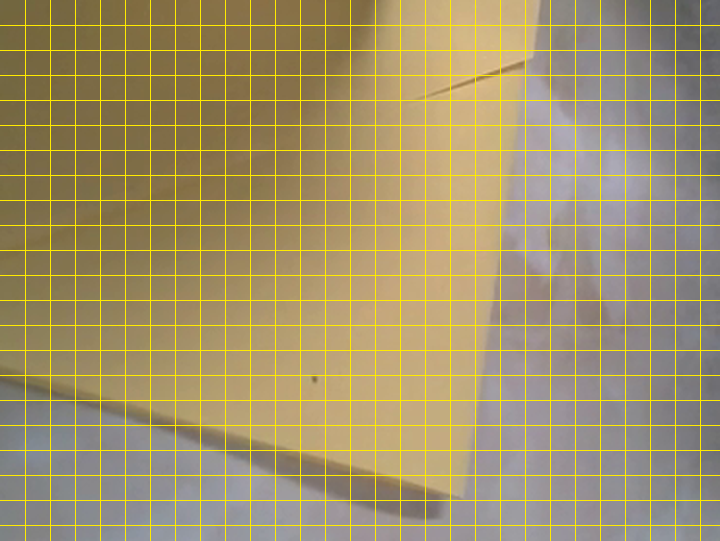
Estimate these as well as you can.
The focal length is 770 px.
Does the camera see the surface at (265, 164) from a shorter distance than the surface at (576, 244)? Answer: Yes.
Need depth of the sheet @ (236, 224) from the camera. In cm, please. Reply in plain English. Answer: Around 7.6 centimeters.
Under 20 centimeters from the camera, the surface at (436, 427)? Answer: Yes.
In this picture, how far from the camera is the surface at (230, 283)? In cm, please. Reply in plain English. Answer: Around 7.5 centimeters.
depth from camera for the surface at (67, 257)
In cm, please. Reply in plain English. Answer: Maybe 6.5 centimeters.
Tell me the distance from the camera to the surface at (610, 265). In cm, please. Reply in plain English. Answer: Roughly 12.9 centimeters from the viewpoint.
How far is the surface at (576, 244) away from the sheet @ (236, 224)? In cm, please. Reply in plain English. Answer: ~6.6 centimeters
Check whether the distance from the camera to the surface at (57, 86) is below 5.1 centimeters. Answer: No.
